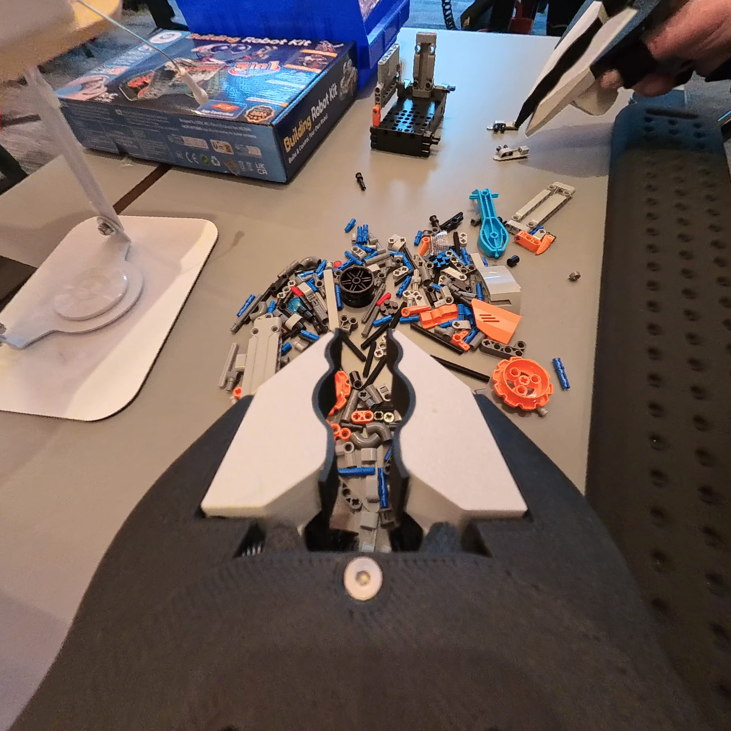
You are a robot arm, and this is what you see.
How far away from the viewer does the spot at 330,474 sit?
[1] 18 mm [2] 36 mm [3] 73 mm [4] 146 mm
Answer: 3
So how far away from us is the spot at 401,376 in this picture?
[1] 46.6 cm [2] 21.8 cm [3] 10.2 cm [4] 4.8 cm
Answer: 3
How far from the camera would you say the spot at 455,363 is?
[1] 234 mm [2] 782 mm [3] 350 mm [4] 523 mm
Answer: 1
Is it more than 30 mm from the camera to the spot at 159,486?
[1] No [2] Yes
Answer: 2
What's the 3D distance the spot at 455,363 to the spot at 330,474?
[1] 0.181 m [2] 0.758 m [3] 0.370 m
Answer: 1
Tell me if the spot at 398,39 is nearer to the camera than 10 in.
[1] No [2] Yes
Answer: 1
